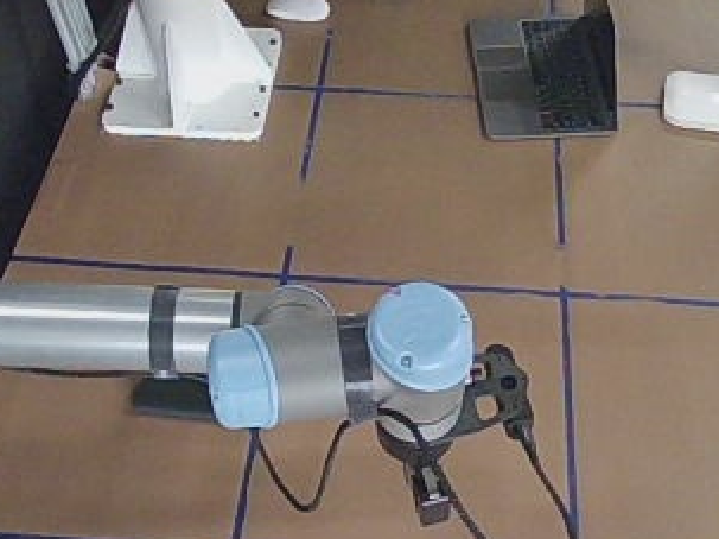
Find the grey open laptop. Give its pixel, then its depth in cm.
(558, 74), 149.9 cm
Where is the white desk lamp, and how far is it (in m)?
(701, 103), 1.438 m
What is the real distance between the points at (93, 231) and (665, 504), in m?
0.89
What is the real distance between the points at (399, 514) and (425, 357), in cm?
49.6
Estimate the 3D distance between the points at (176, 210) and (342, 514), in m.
0.56
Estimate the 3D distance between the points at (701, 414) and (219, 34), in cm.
91.2
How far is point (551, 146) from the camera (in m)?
1.41
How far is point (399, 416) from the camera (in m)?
0.69
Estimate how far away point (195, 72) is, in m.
1.39
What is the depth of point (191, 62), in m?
1.38
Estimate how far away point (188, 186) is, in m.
1.35
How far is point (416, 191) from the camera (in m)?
1.35
